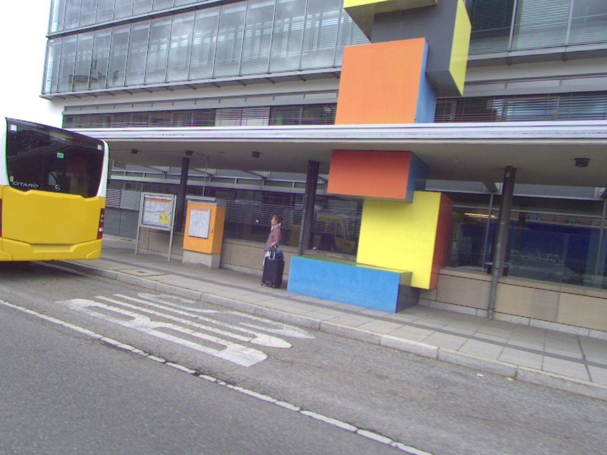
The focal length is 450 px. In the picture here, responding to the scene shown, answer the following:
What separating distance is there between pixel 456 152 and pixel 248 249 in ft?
20.8

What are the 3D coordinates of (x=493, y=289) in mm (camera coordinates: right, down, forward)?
(4025, 1273, 10039)

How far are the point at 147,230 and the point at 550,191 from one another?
12.4m

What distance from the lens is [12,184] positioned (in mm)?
7840

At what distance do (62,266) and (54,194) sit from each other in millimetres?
2796

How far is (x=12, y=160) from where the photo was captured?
309 inches

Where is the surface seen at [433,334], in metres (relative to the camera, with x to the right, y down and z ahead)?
(2.09, 1.67, 7.50)

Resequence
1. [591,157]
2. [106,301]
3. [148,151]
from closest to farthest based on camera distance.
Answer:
[106,301], [591,157], [148,151]

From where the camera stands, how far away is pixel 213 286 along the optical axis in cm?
970

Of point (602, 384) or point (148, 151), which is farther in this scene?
point (148, 151)

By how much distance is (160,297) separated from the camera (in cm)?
872

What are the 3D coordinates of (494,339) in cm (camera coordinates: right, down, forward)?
(316, 181, 782)

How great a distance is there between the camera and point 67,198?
893 cm

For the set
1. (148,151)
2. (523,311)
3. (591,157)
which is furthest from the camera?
(148,151)

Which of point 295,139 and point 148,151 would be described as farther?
point 148,151

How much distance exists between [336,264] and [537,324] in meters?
4.27

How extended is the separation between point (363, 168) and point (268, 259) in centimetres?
294

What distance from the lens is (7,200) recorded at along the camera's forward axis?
25.9ft

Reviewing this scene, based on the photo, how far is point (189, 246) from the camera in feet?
43.1

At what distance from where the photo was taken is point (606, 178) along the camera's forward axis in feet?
33.6

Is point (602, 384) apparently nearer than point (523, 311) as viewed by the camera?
Yes

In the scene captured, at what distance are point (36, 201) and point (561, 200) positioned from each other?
13.3 meters

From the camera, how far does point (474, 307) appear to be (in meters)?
10.3
